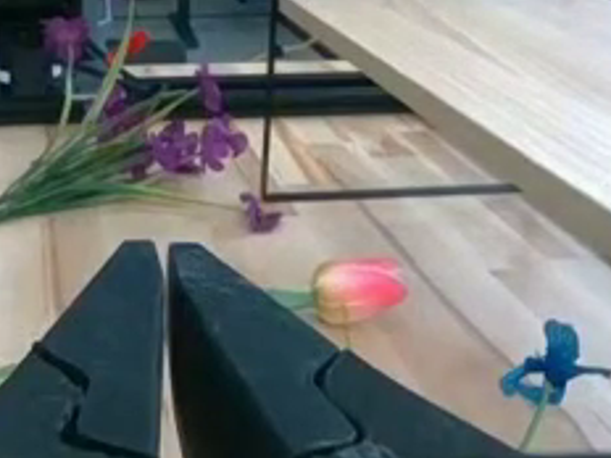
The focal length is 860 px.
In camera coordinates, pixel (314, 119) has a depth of 768 mm.
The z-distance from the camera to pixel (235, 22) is 3457 mm.
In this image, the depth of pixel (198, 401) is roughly 88 mm.
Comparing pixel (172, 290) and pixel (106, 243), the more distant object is pixel (106, 243).
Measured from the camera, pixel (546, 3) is 544 mm away.
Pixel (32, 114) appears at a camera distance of 696 mm.
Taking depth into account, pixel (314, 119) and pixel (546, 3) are 264 mm apart.
